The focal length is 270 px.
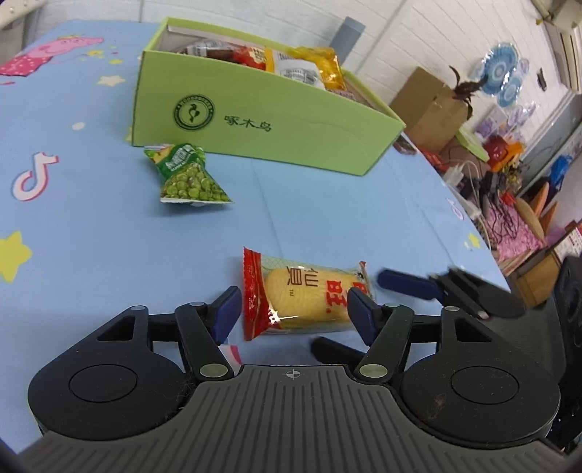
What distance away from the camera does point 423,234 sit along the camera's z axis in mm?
334

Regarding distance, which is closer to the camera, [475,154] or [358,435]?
[358,435]

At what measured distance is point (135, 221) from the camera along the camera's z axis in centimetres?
16.5

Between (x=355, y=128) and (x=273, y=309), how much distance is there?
20.8 cm

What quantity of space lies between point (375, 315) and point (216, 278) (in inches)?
4.25

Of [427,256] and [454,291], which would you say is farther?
[427,256]

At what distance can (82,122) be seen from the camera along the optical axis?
0.190 m

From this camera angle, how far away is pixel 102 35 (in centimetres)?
32.5

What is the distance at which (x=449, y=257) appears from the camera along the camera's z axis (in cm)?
33.4

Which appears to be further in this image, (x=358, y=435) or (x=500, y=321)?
(x=500, y=321)

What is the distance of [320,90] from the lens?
0.723 feet

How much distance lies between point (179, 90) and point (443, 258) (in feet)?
1.162

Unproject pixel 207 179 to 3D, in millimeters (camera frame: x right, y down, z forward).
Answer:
(-65, -35, 186)

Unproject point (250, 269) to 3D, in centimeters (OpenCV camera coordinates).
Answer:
(-2.8, 2.5, 15.9)

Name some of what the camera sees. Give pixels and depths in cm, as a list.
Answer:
- blue cartoon tablecloth [91,237]: 14.1 cm
- green cardboard box [254,120]: 22.9 cm
- green pea packet [189,177]: 17.8 cm

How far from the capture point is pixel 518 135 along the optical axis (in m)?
1.339

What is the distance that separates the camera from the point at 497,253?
0.733 meters

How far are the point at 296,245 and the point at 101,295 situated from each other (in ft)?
0.496
